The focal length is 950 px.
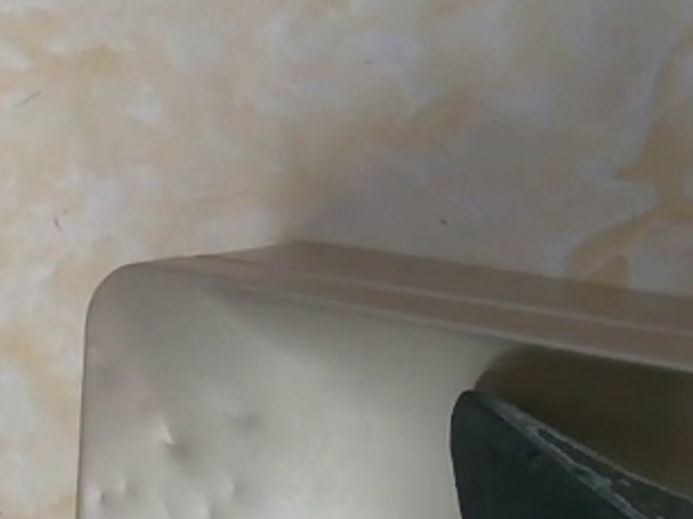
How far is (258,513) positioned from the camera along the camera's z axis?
0.18 meters

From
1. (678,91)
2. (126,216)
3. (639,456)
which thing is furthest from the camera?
(126,216)

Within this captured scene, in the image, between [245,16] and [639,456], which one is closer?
[639,456]

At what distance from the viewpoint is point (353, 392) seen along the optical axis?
16.7 cm

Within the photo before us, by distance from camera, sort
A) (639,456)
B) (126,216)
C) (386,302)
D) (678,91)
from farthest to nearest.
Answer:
(126,216) → (678,91) → (386,302) → (639,456)

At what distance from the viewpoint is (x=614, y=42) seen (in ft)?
0.70

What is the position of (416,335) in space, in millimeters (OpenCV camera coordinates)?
(11, 13, 162)

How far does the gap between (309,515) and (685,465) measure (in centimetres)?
6.3

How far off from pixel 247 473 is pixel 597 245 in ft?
0.31

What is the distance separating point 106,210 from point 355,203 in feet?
0.26

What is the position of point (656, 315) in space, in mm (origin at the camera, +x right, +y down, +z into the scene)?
(59, 11, 195)

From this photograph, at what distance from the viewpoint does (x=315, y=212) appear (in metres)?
0.25

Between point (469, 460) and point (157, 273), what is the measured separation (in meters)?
0.07

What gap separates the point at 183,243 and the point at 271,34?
0.201 ft

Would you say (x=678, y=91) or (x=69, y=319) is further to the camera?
(x=69, y=319)

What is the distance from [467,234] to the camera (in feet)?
0.75

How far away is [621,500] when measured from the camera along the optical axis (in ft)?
0.34

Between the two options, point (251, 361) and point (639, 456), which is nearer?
point (639, 456)

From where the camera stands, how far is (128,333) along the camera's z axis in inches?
7.23

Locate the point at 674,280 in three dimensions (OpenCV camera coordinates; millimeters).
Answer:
(68, 5, 212)

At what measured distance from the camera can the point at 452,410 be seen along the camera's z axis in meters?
0.16

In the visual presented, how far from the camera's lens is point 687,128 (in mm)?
210
